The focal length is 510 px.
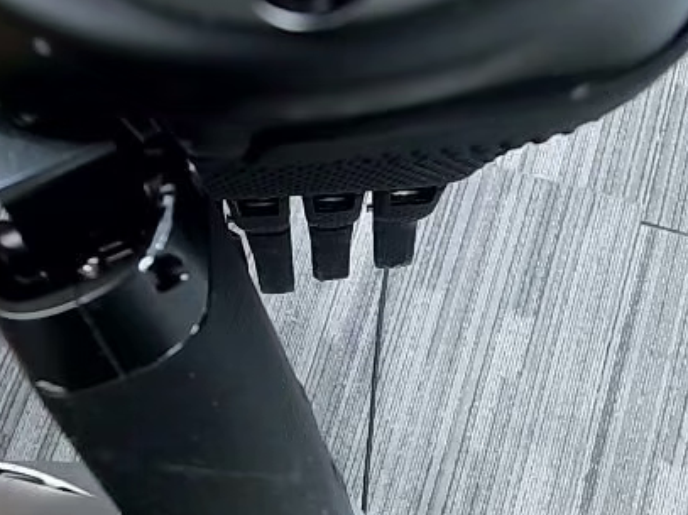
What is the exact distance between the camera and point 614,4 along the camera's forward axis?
51 mm

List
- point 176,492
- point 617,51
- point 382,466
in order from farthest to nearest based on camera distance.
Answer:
point 382,466 → point 176,492 → point 617,51

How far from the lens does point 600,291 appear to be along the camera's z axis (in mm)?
486

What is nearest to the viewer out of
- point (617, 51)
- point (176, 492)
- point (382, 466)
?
point (617, 51)

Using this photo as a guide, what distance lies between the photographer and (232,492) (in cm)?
8.0

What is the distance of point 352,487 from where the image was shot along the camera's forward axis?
0.433m

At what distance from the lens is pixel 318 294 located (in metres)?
0.480

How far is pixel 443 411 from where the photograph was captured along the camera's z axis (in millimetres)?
453

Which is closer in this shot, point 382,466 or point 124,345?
point 124,345

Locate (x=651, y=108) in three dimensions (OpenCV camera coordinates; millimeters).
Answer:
(281, -134, 537)

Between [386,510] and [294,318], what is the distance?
18.9 cm

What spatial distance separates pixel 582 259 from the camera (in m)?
0.494

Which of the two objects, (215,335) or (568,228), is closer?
(215,335)

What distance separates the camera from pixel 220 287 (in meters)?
0.069

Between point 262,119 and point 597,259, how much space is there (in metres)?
0.500

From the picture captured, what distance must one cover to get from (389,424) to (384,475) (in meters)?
0.044

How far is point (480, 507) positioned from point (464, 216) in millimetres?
260

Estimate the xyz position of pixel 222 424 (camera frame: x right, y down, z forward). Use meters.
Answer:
(-0.018, 0.025, 0.074)

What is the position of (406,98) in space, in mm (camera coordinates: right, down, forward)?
(5, -14, 50)

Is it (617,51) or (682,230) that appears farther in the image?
(682,230)

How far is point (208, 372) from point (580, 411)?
46.2 centimetres

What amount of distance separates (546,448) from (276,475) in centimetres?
42.7

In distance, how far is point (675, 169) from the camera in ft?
1.705
